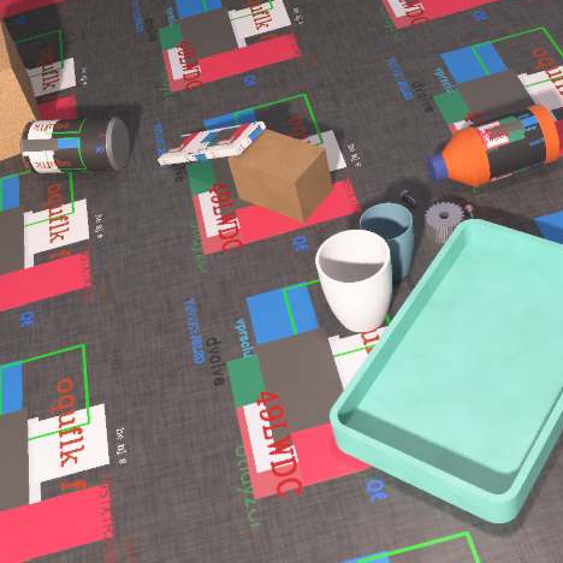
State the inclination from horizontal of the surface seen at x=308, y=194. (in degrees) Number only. 90
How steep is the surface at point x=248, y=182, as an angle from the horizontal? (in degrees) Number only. 90
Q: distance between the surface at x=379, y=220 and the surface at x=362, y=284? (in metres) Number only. 0.12
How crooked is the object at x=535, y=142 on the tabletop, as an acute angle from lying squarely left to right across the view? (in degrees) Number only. 15
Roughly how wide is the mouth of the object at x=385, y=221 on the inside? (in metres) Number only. 0.05
